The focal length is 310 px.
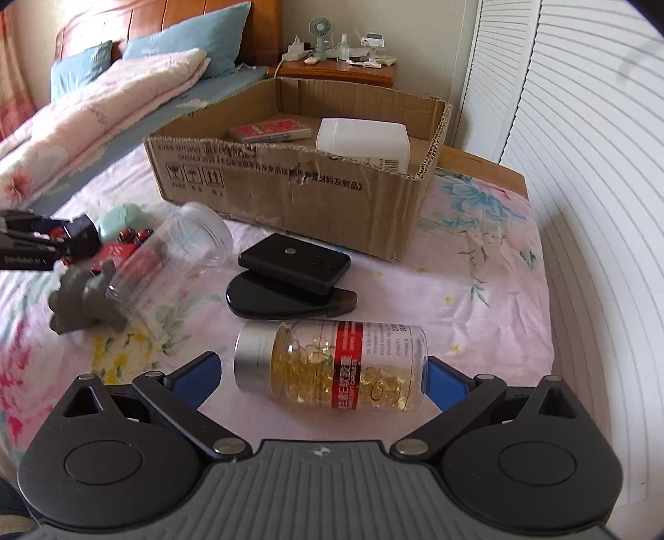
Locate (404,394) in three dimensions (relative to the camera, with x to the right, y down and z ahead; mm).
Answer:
(34, 45, 119)

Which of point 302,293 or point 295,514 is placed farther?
point 302,293

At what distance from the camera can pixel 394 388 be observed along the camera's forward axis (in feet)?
0.394

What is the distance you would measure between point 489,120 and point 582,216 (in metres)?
0.674

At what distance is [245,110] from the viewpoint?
13.97 inches

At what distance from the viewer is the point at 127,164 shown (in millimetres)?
365

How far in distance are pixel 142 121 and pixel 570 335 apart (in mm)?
1109

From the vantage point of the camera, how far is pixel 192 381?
0.103m

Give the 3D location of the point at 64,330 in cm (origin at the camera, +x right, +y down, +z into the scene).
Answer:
(-19.3, 3.4, 17.0)

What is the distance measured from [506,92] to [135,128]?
1057mm

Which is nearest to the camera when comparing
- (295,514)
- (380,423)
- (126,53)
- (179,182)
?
(295,514)

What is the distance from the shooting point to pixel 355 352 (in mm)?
126

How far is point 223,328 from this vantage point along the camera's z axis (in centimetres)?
20.0

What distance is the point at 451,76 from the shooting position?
3.713 ft

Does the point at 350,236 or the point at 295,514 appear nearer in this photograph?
the point at 295,514

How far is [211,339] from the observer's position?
194 mm

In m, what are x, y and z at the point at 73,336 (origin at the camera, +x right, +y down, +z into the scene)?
(-0.201, 0.042, 0.188)

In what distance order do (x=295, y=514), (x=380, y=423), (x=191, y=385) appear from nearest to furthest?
1. (x=295, y=514)
2. (x=191, y=385)
3. (x=380, y=423)

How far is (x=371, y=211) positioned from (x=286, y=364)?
124 mm

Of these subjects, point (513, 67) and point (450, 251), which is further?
point (513, 67)

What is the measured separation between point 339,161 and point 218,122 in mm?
224

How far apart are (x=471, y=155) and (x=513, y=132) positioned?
339 mm

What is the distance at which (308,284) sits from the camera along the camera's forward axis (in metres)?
0.199
